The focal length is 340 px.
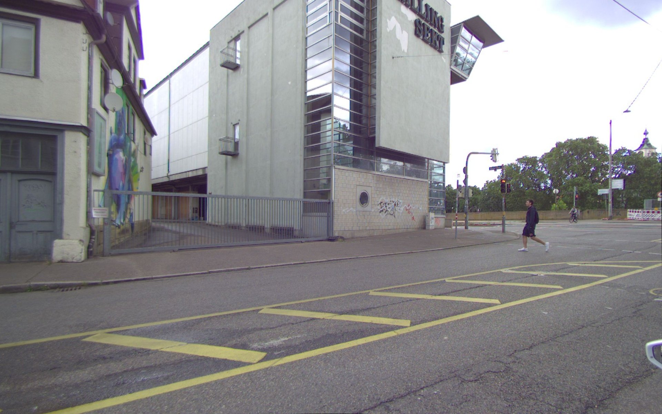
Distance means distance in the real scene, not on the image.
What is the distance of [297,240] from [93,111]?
875 centimetres

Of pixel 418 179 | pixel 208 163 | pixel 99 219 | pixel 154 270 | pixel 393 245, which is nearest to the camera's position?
pixel 154 270

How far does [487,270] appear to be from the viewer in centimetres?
802

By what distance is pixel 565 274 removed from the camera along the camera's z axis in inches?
300

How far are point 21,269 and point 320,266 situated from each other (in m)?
6.96

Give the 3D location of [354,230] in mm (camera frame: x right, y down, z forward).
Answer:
(1144, 1118, 18785)

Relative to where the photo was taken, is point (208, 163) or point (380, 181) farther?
point (208, 163)

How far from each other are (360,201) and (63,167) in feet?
44.3

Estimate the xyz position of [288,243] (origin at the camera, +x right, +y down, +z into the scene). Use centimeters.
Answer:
(-189, 138, 1439)

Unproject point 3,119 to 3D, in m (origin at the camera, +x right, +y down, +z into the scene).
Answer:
(-8.50, -2.23, 8.74)

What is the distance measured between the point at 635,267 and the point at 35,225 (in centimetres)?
1564

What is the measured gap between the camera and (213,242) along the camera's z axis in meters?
12.9

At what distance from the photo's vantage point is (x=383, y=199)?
68.2 feet

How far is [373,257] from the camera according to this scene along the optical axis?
10.6 m

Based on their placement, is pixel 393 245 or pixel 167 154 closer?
pixel 393 245

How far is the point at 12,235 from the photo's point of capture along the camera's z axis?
907 cm

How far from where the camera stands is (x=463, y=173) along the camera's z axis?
2621 centimetres

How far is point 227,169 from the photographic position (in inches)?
995

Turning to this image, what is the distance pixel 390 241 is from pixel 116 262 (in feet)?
34.1

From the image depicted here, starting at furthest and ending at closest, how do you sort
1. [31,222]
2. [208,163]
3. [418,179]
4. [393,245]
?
[208,163], [418,179], [393,245], [31,222]

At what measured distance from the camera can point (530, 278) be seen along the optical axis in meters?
7.13

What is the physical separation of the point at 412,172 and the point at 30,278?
20158 mm

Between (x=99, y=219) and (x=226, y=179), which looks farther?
(x=226, y=179)
